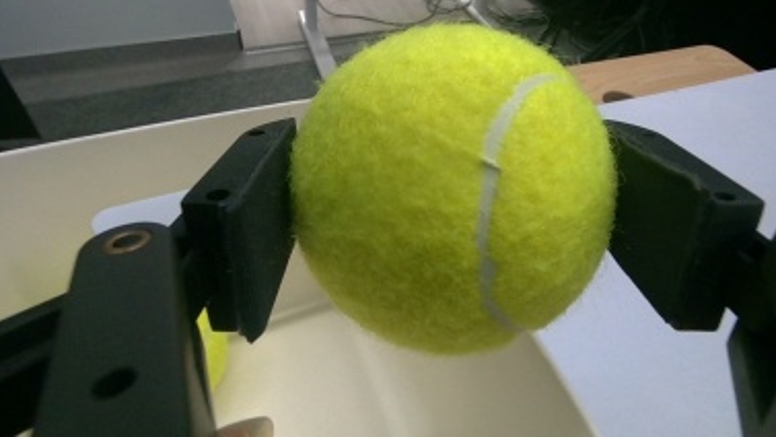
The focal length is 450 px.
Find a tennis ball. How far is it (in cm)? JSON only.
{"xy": [451, 172], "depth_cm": 7.8}
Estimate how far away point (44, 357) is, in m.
0.065
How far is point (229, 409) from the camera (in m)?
0.236
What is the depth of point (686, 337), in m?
0.294
